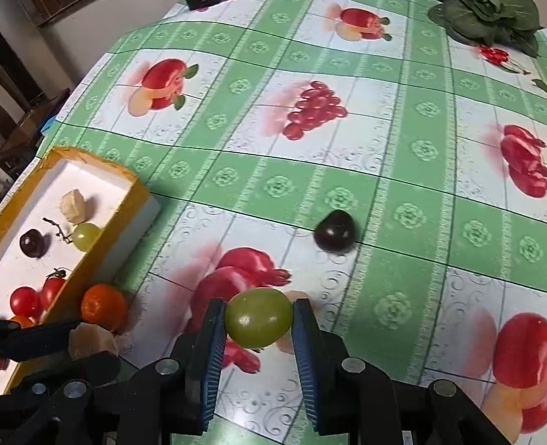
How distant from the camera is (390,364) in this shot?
158 millimetres

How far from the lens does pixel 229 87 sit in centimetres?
32.7

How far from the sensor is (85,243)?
228mm

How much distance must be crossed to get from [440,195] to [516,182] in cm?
8.1

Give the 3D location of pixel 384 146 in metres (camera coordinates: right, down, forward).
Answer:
(0.093, -0.063, 0.241)

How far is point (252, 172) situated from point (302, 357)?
0.609ft

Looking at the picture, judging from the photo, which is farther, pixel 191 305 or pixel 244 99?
pixel 244 99

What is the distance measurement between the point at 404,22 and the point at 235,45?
0.25 metres

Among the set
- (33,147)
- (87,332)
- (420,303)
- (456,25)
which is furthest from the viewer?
(33,147)

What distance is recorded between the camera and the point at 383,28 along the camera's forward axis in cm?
35.1

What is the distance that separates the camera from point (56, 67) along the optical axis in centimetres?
138.6

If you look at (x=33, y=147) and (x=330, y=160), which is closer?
(x=330, y=160)

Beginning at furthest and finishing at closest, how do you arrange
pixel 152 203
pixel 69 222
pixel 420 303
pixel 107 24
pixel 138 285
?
pixel 107 24 > pixel 69 222 > pixel 152 203 > pixel 138 285 > pixel 420 303

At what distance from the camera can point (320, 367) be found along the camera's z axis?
0.08 meters

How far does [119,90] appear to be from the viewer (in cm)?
33.7

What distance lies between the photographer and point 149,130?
1.031 ft

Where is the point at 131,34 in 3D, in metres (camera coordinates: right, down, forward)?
(-0.221, -0.302, 0.389)

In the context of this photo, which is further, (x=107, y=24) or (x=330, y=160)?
(x=107, y=24)

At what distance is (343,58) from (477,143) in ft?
0.61

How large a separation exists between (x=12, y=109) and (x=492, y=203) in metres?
2.03

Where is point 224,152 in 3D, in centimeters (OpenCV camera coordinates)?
(-4.4, -6.4, 27.5)

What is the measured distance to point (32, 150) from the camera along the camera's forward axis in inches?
42.23

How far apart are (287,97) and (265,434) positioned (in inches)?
11.57
